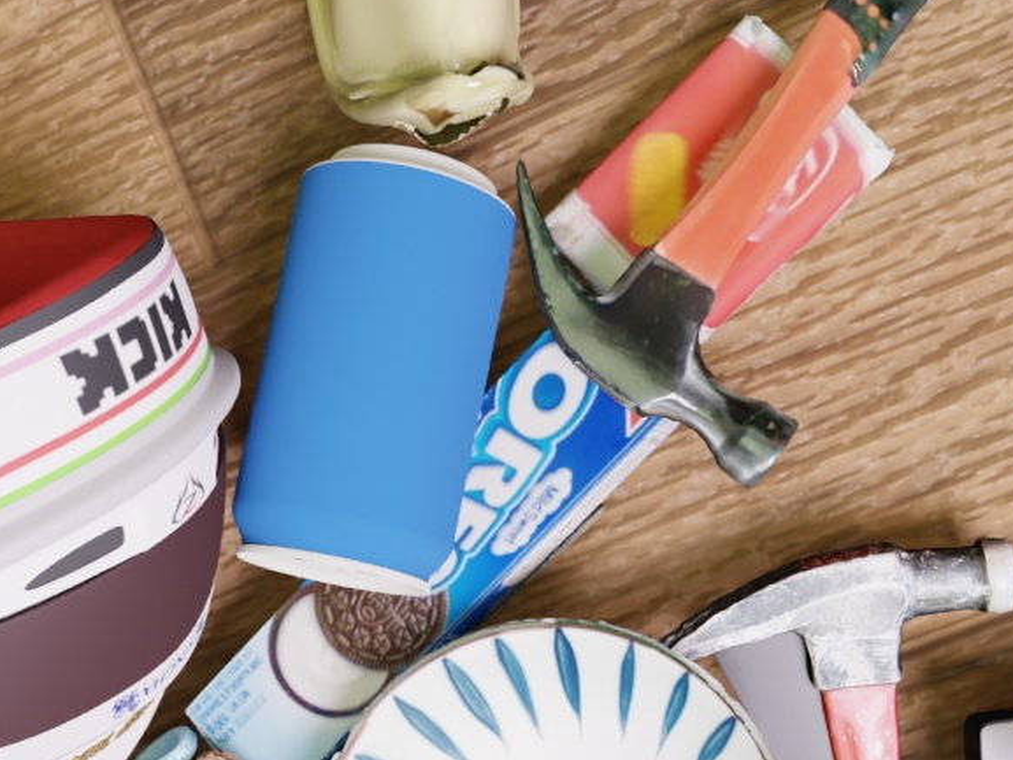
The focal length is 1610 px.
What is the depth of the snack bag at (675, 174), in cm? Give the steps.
Opposite edges: (790, 48), (572, 268)
True size ≈ 11.7 cm
Size in pixels = √((790 - 572)² + (268 - 48)²) = 310 px
Depth = focal length · true size / size in pixels = 1610 · 11.7 / 310 = 60.8 cm
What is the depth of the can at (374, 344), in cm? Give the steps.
Opposite edges: (417, 149), (332, 585)
True size ≈ 15.8 cm
Size in pixels = √((417 - 332)² + (585 - 149)²) = 444 px
Depth = focal length · true size / size in pixels = 1610 · 15.8 / 444 = 57.3 cm
